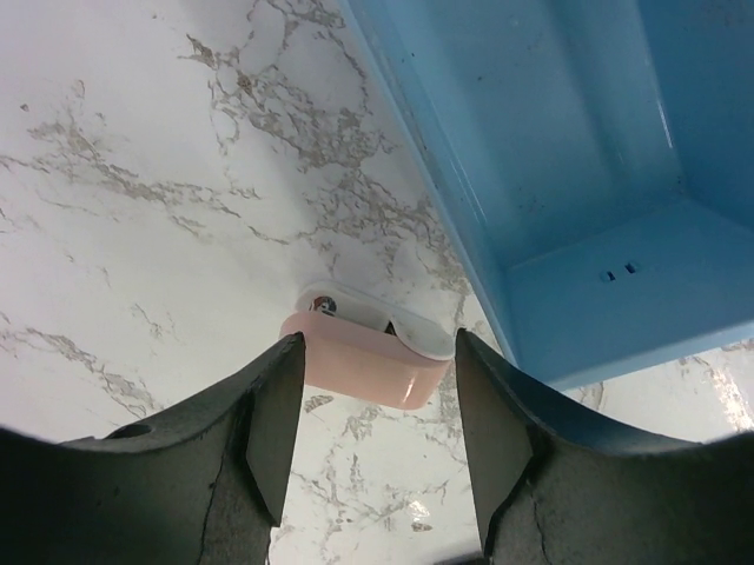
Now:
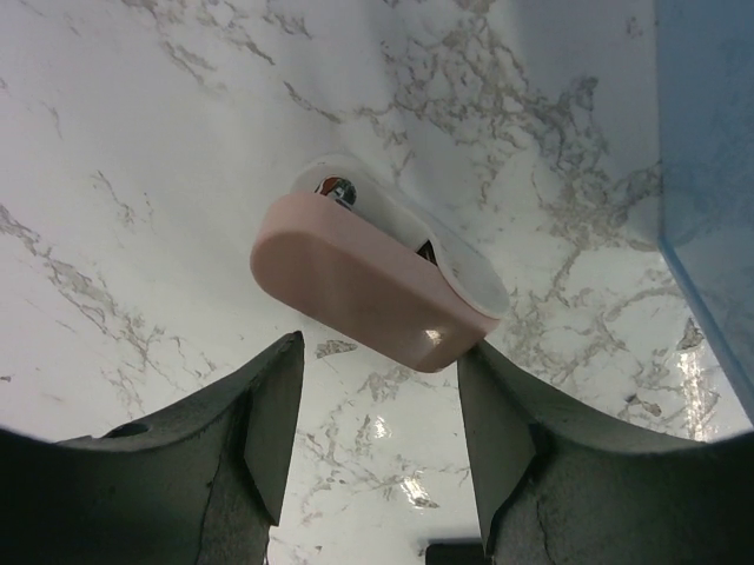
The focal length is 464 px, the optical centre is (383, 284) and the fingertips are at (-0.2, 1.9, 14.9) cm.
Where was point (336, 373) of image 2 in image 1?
[323, 422]
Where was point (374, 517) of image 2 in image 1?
[382, 550]
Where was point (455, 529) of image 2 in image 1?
[452, 547]
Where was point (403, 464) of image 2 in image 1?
[393, 492]
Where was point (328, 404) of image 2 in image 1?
[322, 450]
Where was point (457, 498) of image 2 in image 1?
[446, 516]
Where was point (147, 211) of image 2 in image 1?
[170, 325]
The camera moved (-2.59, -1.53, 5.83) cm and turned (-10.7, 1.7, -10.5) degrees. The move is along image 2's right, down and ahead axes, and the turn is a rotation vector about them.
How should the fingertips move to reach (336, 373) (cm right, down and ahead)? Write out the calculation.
Match in image 1: (323, 422)
Lens distortion: small
Without the rotation = (323, 422) rotated by (10.7, -1.7, 10.5) degrees = (296, 319)
Disparity in y = 319 - 373 = -54 px
Pixels from centre = 319 - 284 = 35 px
Depth = (focal length * move down - pixels from centre * move ahead) / disparity = (464 * (-1.53) - 35 * 5.83) / (-54) = (-709.92 - 204.05) / (-54) = -913.97 / (-54) = 16.9 cm
Right of the camera = (x - centre x) * depth / focal length = (336 - 383) * 16.9 / 464 = -1.7 cm
Down from the camera = (y - centre y) * depth / focal length = (373 - 284) * 16.9 / 464 = 3.2 cm
From the fingertips = (right, down, depth) - fingertips = (-1.7, 3.2, 16.9) - (-0.2, 1.9, 14.9) = (-1.5, 1.3, 2.0) cm
Between the fingers? no
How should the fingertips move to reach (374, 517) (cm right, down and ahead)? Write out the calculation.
Match in image 1: (382, 550)
Lens distortion: small
Without the rotation = (382, 550) rotated by (10.7, -1.7, 10.5) degrees = (332, 440)
Disparity in y = 440 - 517 = -77 px
Pixels from centre = 440 - 284 = 156 px
Depth = (focal length * move down - pixels from centre * move ahead) / disparity = (464 * (-1.53) - 156 * 5.83) / (-77) = (-709.92 - 909.48) / (-77) = -1619.4 / (-77) = 21.0 cm
Right of the camera ~ -0.4 cm
Down from the camera ~ 10.7 cm
From the fingertips = (right, down, depth) - fingertips = (-0.4, 10.7, 21.0) - (-0.2, 1.9, 14.9) = (-0.2, 8.8, 6.1) cm
Between the fingers? no
